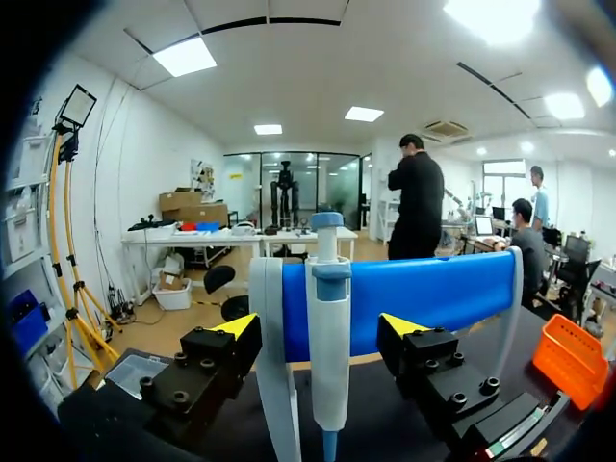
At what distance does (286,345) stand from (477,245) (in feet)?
6.415

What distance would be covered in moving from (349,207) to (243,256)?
354.6cm

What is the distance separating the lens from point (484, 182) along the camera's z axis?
175.33 inches

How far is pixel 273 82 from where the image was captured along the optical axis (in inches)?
81.63

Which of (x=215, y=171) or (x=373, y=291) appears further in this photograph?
(x=215, y=171)

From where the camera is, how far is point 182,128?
265.1 centimetres

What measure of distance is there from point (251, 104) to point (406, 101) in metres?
2.478

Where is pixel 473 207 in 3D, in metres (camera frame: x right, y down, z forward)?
(2.208, -0.481, 2.281)

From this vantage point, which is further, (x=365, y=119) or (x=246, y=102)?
(x=365, y=119)

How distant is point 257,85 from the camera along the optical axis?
2.100 meters

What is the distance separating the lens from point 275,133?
4378 millimetres

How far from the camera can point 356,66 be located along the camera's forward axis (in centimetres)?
169.4

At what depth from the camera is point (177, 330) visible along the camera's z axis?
1.337 meters

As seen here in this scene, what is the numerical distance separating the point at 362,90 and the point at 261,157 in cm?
375.8

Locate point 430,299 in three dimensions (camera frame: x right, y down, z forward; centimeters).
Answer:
(8.9, 4.7, 14.0)

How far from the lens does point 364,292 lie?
0.134 metres

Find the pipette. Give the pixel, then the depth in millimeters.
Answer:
(326, 366), 101 millimeters

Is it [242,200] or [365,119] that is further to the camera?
[242,200]
